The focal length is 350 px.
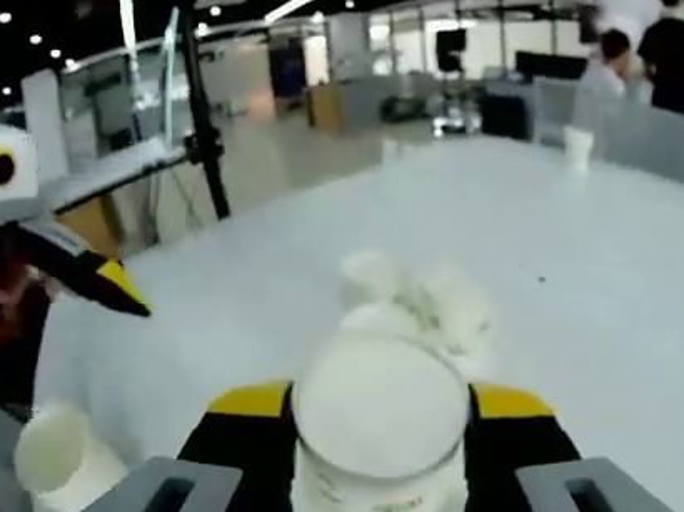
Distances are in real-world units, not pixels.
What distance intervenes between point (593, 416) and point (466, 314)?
0.14 metres

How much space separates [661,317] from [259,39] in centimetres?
564.2

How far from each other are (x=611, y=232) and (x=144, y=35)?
19.281 ft

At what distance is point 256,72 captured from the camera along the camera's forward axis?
4705mm

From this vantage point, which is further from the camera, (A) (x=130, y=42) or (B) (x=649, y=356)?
(A) (x=130, y=42)

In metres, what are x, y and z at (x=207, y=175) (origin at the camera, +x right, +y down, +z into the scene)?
(-0.303, -0.173, 0.739)

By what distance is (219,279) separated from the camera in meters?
0.47

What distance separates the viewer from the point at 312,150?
13.514 ft

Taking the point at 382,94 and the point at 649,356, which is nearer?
the point at 649,356

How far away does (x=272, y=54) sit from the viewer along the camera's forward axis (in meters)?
4.65

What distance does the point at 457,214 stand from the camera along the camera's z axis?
55.1cm

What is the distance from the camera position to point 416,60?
15.539 ft

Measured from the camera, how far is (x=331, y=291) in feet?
1.36

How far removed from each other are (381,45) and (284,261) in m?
5.33

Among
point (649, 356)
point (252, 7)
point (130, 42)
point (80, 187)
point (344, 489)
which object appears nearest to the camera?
point (344, 489)

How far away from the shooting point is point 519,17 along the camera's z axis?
146.24 inches

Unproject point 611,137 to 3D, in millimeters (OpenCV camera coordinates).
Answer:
(710, -305, 701)

